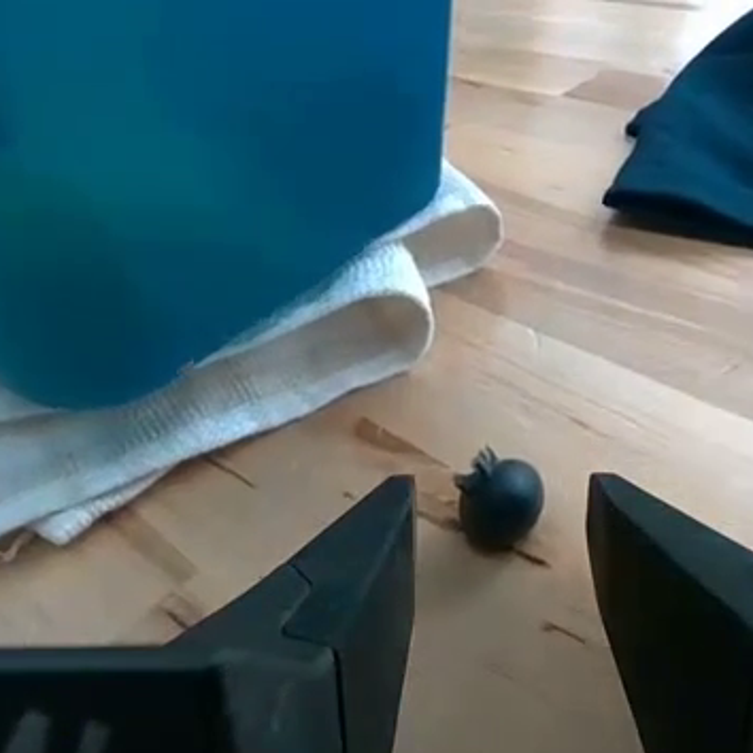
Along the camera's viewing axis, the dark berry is 5in out.
